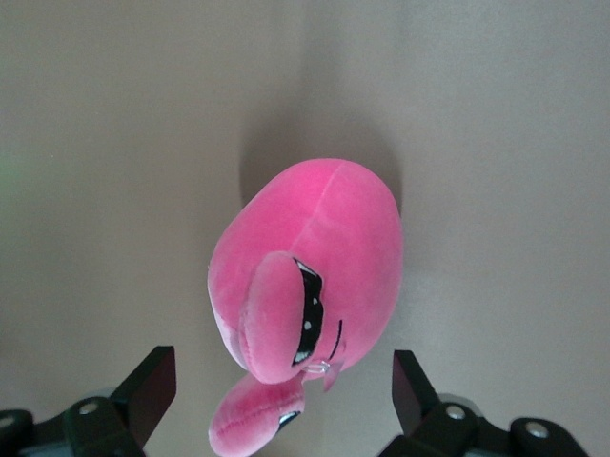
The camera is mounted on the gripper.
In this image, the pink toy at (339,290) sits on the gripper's right.
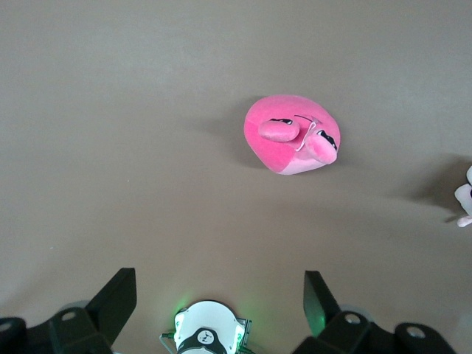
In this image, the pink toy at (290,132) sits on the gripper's right.
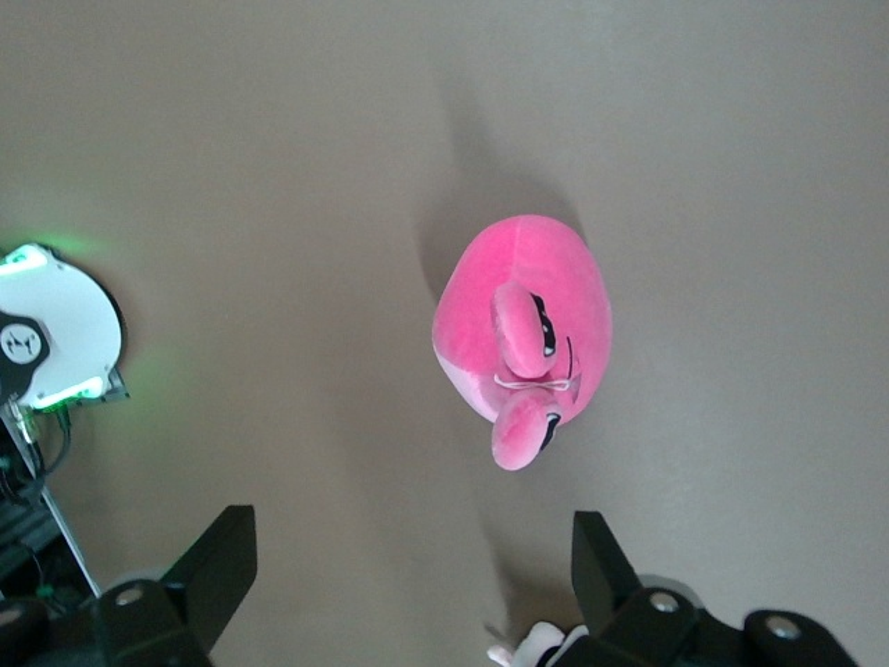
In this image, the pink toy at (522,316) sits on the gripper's right.
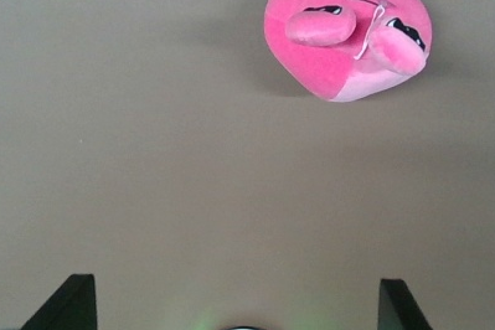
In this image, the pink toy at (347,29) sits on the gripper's right.
